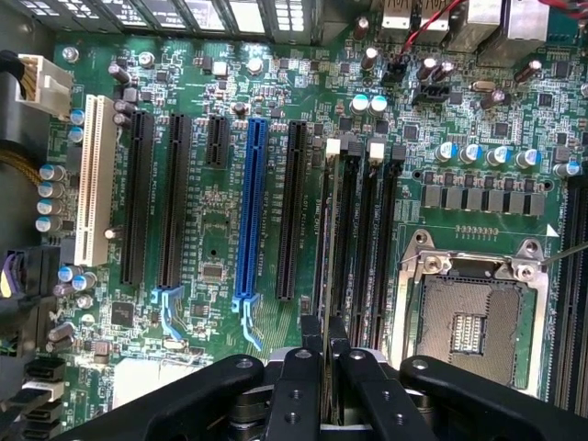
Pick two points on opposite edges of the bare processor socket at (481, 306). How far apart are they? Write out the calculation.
Real size: about 7.7 cm
Endpoints: (397, 290), (545, 319)
Size in pixels = sqrt((545 - 397)^2 + (319 - 290)^2) = 151 px
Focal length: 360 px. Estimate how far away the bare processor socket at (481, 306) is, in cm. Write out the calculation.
Depth = focal length * real size / size in pixels = 360 * 7.7 / 151 = 18.4 cm
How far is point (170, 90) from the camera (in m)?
0.191
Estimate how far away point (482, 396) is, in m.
0.086
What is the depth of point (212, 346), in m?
0.193
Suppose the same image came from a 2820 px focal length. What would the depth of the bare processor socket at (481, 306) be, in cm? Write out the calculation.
Depth = focal length * real size / size in pixels = 2820 * 7.7 / 151 = 143.8 cm
